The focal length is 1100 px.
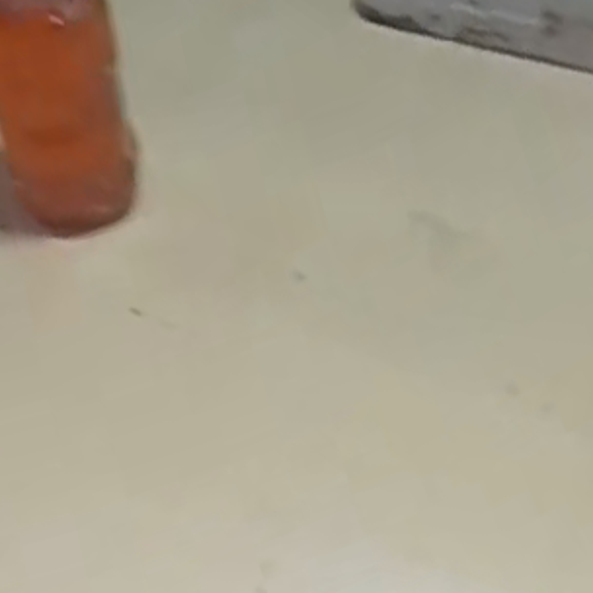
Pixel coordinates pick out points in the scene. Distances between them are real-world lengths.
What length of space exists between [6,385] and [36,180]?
0.368 feet

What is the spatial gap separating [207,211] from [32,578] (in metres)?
0.207

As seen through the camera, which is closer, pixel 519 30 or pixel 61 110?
pixel 61 110

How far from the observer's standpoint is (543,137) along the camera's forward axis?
624 millimetres

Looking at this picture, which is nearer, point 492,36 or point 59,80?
point 59,80

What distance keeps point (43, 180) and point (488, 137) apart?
248mm

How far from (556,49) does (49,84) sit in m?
0.302

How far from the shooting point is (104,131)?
0.559 m

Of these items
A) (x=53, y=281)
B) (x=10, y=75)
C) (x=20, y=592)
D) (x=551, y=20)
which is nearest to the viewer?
(x=20, y=592)

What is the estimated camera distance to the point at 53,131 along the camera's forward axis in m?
0.552

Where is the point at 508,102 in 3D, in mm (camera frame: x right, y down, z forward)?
(123, -113, 636)

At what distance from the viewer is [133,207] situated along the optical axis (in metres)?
0.600

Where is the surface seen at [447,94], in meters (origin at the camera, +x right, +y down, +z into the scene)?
(0.088, -0.117, 0.636)

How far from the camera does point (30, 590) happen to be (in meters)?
0.456

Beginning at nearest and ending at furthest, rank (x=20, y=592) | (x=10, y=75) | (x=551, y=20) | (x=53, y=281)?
(x=20, y=592)
(x=10, y=75)
(x=53, y=281)
(x=551, y=20)

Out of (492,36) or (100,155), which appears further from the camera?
(492,36)

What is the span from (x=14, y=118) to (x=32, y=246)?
7.8 centimetres

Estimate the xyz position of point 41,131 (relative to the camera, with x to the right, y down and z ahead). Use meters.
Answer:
(-0.127, -0.082, 0.550)

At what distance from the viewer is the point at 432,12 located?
66.8 centimetres

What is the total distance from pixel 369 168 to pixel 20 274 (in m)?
0.196

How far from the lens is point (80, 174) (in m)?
0.580

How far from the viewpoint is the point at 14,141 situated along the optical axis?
56.0 centimetres

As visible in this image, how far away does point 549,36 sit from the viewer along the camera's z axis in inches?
25.51
